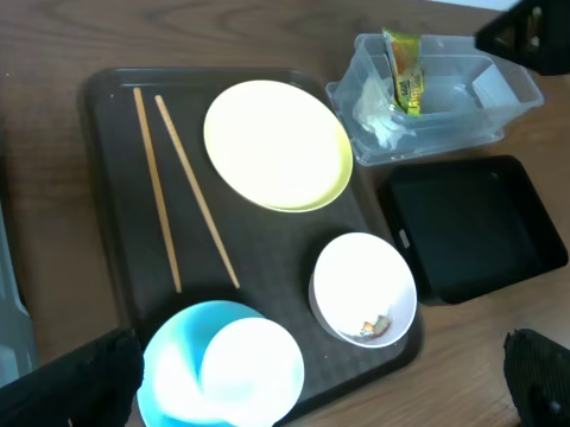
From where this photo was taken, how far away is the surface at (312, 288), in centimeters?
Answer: 38.9 centimeters
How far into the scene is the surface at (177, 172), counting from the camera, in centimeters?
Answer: 42.7 centimeters
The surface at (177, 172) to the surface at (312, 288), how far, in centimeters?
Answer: 19.1 centimeters
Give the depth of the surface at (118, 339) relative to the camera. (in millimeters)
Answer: 89 millimeters
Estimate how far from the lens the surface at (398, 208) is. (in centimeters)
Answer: 47.5 centimeters
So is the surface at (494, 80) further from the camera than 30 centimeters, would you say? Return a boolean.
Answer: True
